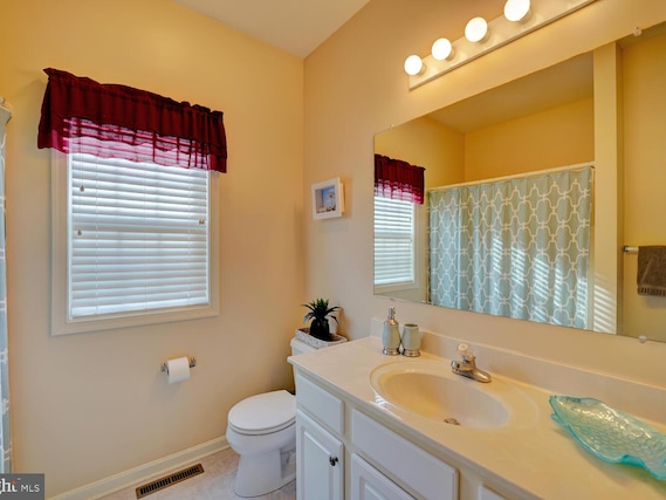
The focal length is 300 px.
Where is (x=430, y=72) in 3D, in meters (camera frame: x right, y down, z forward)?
(0.45, -0.81, 1.36)

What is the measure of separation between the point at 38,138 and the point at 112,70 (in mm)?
510

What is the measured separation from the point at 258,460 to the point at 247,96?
2.20 meters

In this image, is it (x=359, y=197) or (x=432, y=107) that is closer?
(x=432, y=107)

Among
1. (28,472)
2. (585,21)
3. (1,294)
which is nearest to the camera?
(585,21)

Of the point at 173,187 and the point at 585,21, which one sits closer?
the point at 585,21

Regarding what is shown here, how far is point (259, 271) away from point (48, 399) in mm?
1207

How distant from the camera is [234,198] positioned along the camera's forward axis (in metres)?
1.97

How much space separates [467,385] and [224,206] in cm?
165

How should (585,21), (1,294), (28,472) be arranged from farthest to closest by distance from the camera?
1. (28,472)
2. (1,294)
3. (585,21)

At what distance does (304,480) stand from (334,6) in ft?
8.07

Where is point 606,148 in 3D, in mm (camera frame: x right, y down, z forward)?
(843, -313, 904)

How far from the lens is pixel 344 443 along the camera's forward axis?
41.6 inches

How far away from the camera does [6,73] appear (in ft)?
4.50

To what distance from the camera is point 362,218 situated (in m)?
1.74

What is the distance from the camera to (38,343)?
56.7 inches

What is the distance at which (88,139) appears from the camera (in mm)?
1514

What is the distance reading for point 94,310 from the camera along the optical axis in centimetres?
156

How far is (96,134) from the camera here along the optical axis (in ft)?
4.99

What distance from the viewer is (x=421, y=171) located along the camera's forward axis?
1427 millimetres

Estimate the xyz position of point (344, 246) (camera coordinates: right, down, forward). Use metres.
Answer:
(0.08, -0.02, 1.87)

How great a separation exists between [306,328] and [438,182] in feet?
4.35
